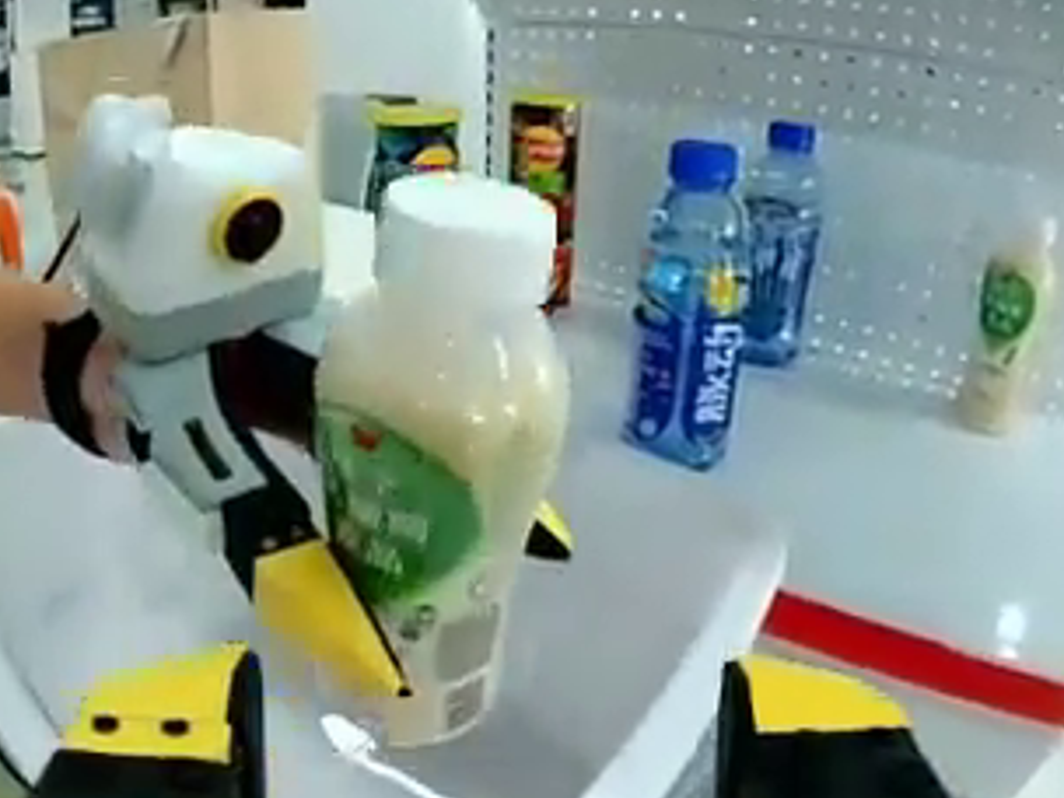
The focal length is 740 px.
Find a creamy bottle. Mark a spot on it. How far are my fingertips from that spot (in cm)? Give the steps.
Where the fingertips would meet: pixel (568, 607), depth ≈ 12.8 cm
Creamy bottle: pixel (439, 372), depth ≈ 15.2 cm
Ahead = object depth - fingertip depth = 15.2 - 12.8 = 2.4 cm
Right of the fingertips ≈ -2.5 cm
Down from the fingertips ≈ -4.1 cm
Total distance = √(ahead² + right² + down²) = √(2.4² + (-2.5)² + (-4.1)²) = 5.4 cm
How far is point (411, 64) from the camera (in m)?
3.272
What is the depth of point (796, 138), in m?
0.562
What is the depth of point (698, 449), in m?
0.447
